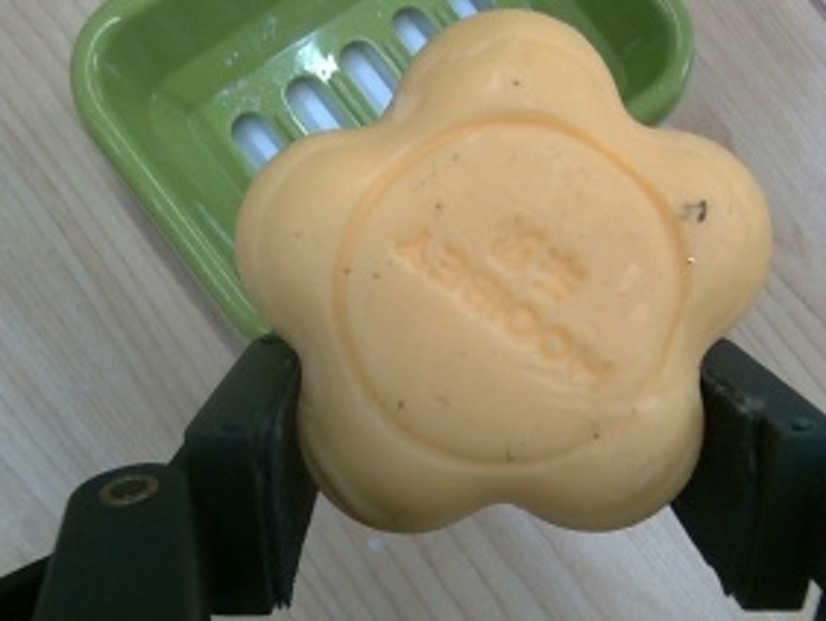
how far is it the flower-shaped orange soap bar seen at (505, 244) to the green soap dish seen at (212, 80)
Around 12.0 cm.

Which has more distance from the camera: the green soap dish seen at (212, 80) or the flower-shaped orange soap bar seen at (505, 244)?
The green soap dish.

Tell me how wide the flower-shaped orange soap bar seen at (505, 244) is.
Around 6.2 cm.

